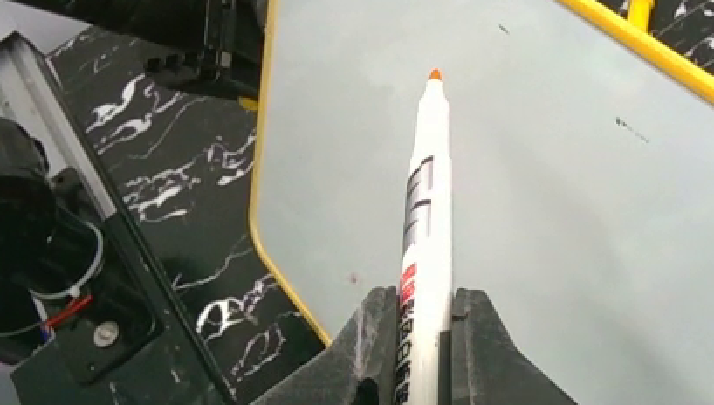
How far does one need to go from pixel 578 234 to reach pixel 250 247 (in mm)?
337

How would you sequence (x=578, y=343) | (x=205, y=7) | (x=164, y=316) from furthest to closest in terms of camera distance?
1. (x=164, y=316)
2. (x=205, y=7)
3. (x=578, y=343)

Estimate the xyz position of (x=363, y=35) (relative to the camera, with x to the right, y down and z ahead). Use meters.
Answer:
(0.005, -0.079, 0.366)

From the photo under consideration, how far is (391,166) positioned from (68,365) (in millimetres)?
330

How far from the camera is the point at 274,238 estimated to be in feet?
1.658

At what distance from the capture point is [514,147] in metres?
0.294

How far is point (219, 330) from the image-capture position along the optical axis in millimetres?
544

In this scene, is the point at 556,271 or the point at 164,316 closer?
the point at 556,271

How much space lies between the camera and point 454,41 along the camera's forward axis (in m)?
0.309

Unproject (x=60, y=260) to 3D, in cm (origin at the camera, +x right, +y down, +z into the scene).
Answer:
(-20.4, 4.1, 56.2)

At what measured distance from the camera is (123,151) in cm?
67.5

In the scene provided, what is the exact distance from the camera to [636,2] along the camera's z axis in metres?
0.533

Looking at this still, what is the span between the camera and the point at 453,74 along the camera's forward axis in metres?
0.315

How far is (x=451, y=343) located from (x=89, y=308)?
0.525 metres

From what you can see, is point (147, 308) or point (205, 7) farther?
point (147, 308)

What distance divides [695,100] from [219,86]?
1.167 ft

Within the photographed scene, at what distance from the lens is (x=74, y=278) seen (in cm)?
58.0

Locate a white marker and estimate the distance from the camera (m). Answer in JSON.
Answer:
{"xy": [419, 241], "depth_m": 0.147}
